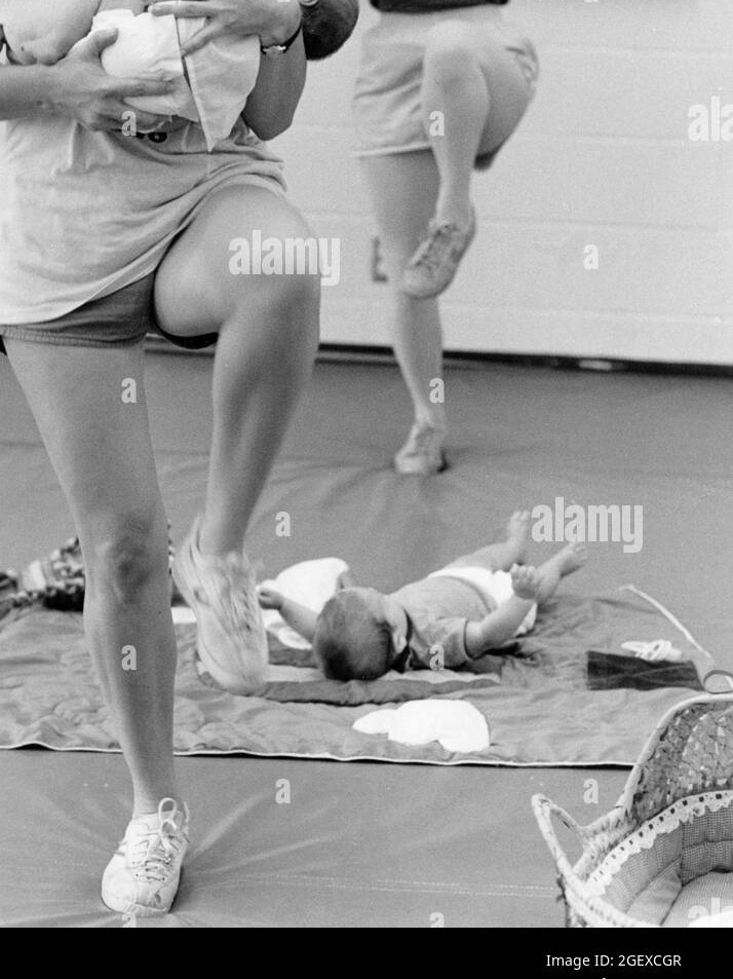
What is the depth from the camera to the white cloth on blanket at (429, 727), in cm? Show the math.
Edges: (352, 727), (488, 727)
Real size parallel to the image plane ~ 18.7 cm
Size in the image = 488 - 352 = 136 px
Focal length ~ 1740 px
Distance from the camera = focal length * real size / size in the image = 1740 * 18.7 / 136 = 239.2 cm
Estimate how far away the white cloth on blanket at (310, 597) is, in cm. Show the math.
Edges: (307, 560), (307, 650)
Real size parallel to the image plane ~ 14.6 cm
Size in the image = 650 - 560 = 90 px
Distance from the camera = focal length * real size / size in the image = 1740 * 14.6 / 90 = 282.3 cm
